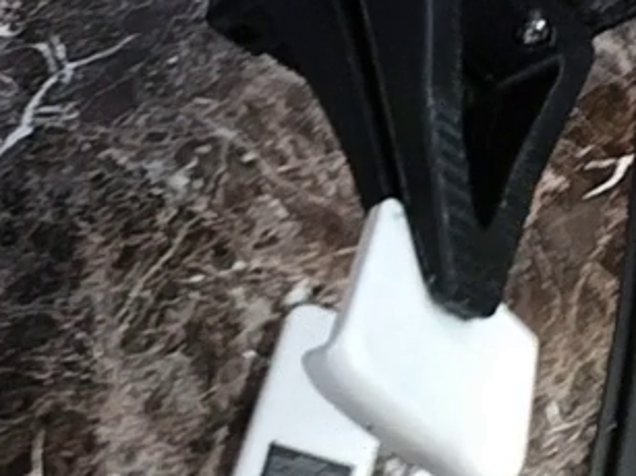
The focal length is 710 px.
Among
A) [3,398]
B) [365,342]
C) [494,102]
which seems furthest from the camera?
[3,398]

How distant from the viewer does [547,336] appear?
36.0cm

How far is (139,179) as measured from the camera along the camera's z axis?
0.340 meters

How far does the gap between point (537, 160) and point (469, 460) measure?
0.198 feet

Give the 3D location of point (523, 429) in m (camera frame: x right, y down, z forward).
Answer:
(0.037, 0.035, 0.123)

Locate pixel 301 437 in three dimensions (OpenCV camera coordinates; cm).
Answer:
(-0.7, 8.3, 28.8)

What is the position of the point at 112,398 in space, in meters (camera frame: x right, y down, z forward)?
(-0.087, 0.070, 0.291)

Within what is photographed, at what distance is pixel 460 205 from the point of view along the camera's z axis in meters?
0.117

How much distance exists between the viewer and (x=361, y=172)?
0.410ft

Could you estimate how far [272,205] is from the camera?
1.160 ft

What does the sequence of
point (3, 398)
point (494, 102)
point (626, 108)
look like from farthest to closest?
point (626, 108), point (3, 398), point (494, 102)

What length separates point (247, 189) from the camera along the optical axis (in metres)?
0.354

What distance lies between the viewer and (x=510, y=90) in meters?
0.150

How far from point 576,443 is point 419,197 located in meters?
0.273

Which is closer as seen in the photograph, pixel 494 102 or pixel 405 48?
pixel 405 48

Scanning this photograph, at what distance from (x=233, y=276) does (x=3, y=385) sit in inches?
4.60

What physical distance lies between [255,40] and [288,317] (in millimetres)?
169

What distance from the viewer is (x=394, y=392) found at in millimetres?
103

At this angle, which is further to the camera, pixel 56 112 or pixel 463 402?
pixel 56 112

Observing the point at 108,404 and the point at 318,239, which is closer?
the point at 108,404

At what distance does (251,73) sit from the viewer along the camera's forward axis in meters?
0.386

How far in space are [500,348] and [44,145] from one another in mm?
276

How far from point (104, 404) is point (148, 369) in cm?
2.5
